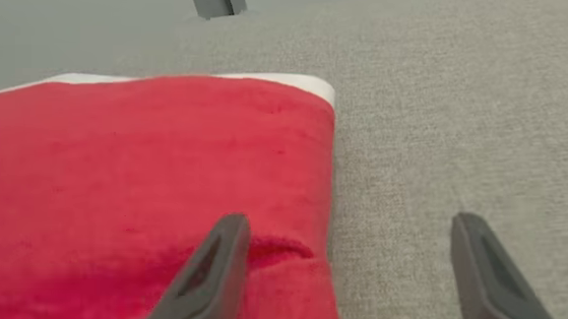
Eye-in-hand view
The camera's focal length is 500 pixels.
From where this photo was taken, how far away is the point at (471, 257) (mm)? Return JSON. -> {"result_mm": 86}
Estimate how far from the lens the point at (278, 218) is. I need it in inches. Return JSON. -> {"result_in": 4.5}
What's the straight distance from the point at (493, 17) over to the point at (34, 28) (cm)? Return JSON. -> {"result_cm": 61.5}
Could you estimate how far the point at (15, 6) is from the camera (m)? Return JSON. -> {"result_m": 0.664}
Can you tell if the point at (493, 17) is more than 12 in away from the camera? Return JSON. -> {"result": false}
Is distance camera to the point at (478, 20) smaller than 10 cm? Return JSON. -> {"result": false}
